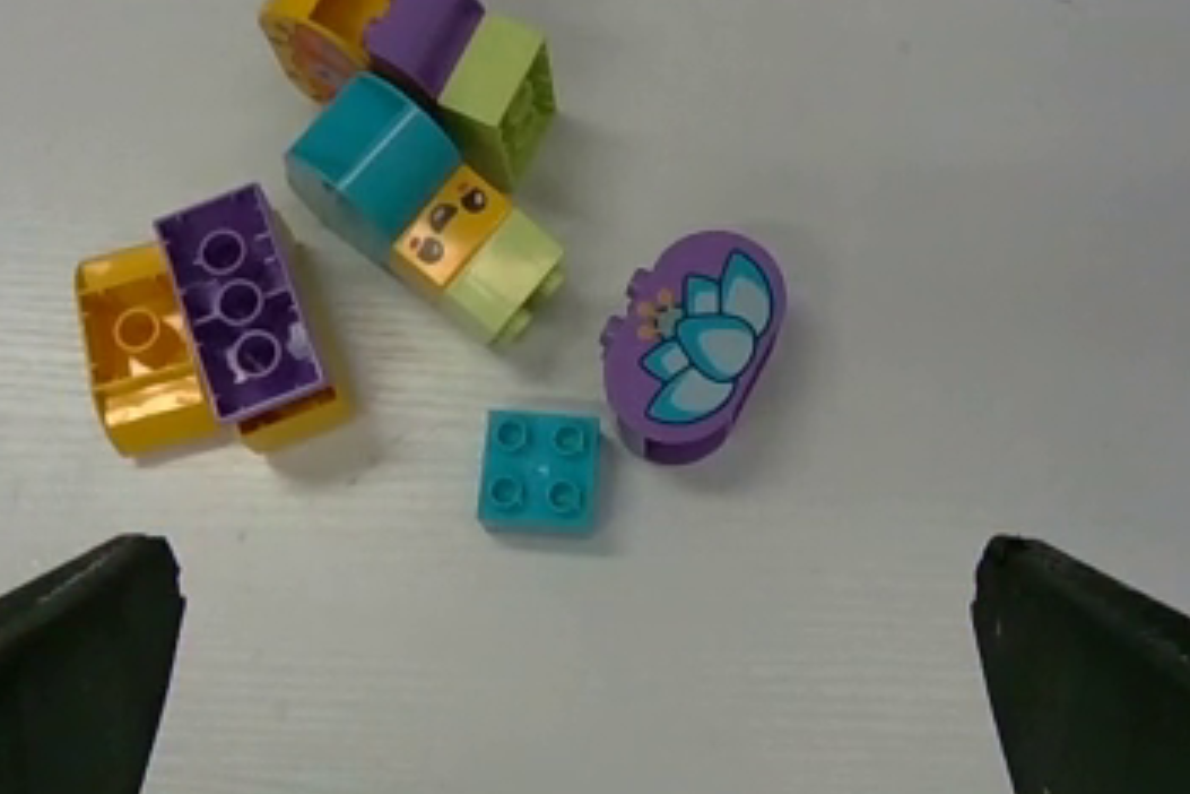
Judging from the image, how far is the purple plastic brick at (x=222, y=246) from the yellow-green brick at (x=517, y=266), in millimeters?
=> 84mm
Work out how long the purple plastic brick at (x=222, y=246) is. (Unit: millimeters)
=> Estimated 62mm.
